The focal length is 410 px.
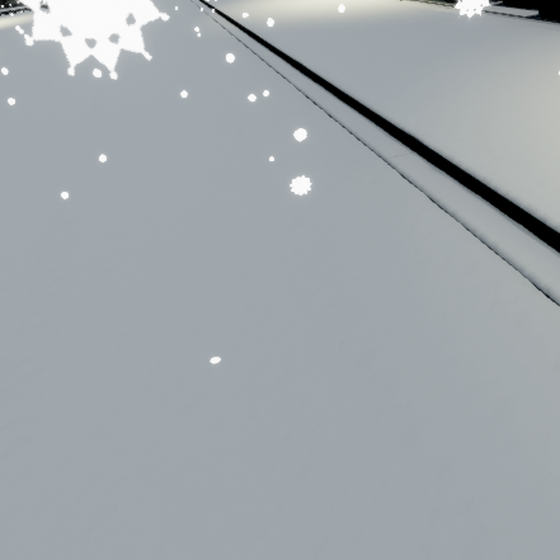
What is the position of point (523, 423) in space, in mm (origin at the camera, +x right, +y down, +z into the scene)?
(1489, 884, 2614)

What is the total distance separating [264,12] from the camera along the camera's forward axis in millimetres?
16761

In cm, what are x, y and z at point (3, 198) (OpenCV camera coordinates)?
(-414, -121, 578)

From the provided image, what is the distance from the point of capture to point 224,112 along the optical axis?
7.92 metres

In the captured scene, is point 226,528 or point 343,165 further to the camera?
point 343,165

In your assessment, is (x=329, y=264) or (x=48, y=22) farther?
(x=329, y=264)

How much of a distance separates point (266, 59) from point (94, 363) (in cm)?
1013

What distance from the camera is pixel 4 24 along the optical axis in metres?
29.4

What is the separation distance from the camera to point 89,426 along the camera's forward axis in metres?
2.78

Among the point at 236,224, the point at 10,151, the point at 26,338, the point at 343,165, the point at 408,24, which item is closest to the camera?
the point at 26,338

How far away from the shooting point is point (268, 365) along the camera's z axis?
3084 mm

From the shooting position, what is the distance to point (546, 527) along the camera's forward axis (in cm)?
218

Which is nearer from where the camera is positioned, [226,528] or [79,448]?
[226,528]

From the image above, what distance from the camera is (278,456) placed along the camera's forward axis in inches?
99.7

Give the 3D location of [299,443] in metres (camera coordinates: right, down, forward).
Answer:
(0.11, 1.04, 2.58)

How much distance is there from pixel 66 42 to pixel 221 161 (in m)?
5.78

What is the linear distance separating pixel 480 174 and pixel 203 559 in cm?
433

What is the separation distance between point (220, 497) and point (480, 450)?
5.12 feet

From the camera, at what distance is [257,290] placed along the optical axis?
376 centimetres

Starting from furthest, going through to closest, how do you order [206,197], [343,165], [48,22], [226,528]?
1. [343,165]
2. [206,197]
3. [226,528]
4. [48,22]

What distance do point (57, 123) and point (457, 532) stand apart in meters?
9.66

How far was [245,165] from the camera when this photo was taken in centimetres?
590

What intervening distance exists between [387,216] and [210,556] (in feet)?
11.7
